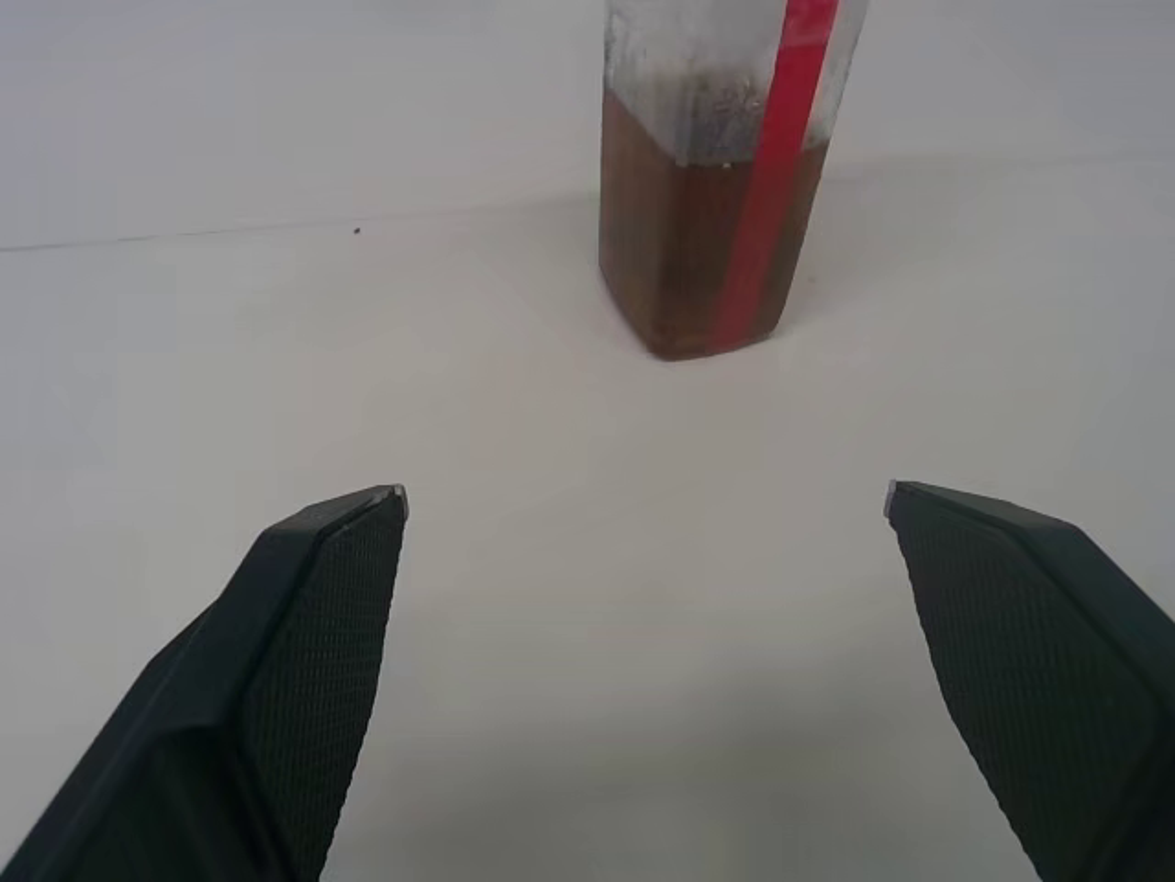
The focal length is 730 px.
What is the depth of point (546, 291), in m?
0.216
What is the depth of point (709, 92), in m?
0.142
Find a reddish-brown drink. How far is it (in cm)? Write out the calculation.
Position in the image: (685, 248)
Edge pixels: (601, 176), (820, 181)
Size in the image = √((820 - 601)² + (181 - 176)²) = 219 px
True size ≈ 5.5 cm
Distance from the camera = focal length × true size / size in the image = 730 × 5.5 / 219 = 18.3 cm
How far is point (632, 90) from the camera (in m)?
0.161
